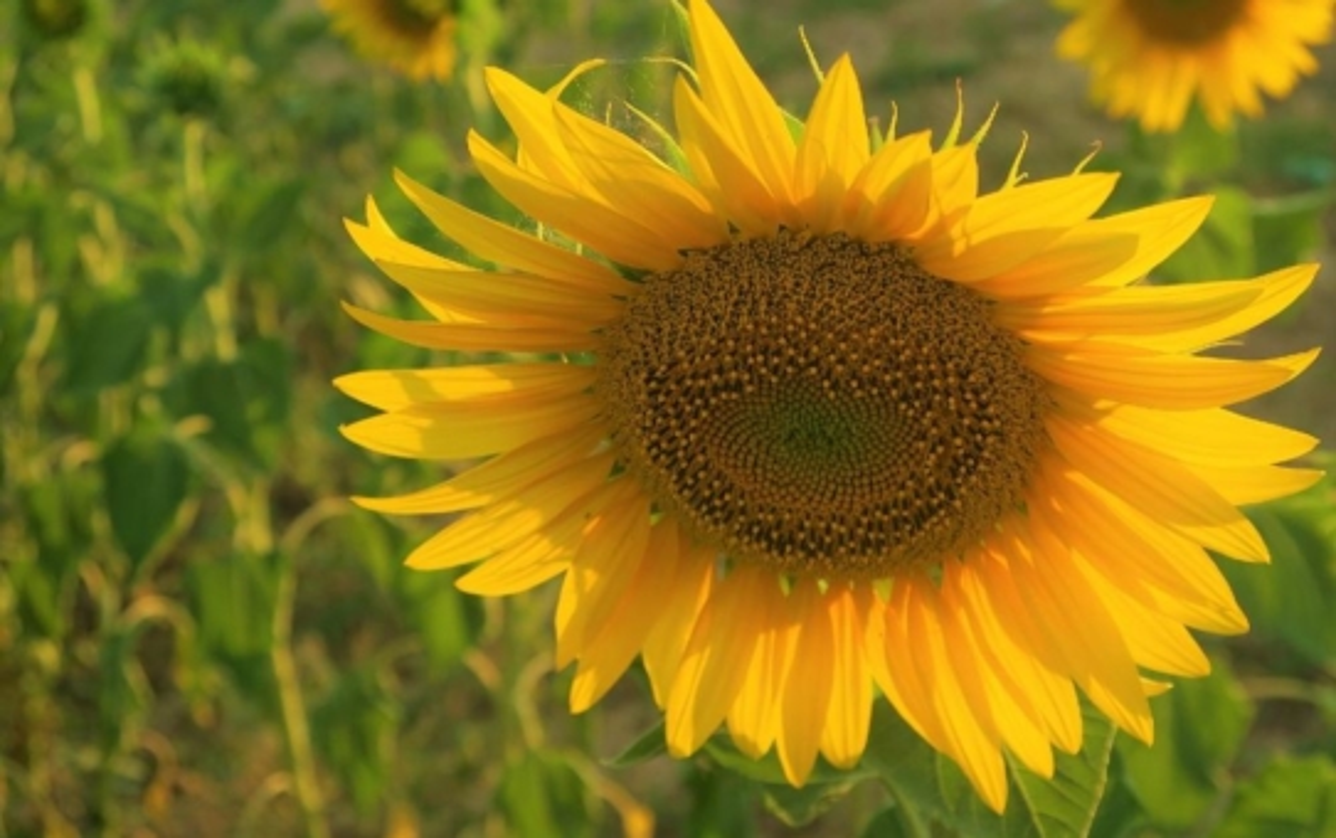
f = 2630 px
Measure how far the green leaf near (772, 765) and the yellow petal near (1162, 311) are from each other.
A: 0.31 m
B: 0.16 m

B

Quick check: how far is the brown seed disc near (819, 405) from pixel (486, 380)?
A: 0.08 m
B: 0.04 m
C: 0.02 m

A

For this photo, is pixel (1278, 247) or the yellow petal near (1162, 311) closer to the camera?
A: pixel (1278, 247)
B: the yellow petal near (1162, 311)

B

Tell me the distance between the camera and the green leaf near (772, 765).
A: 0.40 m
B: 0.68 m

B

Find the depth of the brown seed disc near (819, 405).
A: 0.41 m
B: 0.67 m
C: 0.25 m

B

